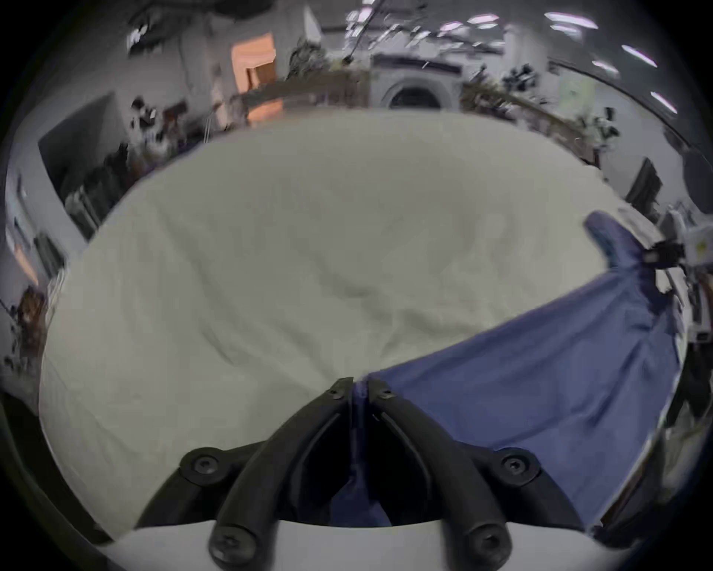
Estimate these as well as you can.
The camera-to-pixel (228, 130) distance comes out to 144.6 inches.
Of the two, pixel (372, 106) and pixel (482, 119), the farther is pixel (372, 106).
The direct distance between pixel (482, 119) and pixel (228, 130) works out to 227.5 inches.
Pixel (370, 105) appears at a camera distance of 38.8 inches.
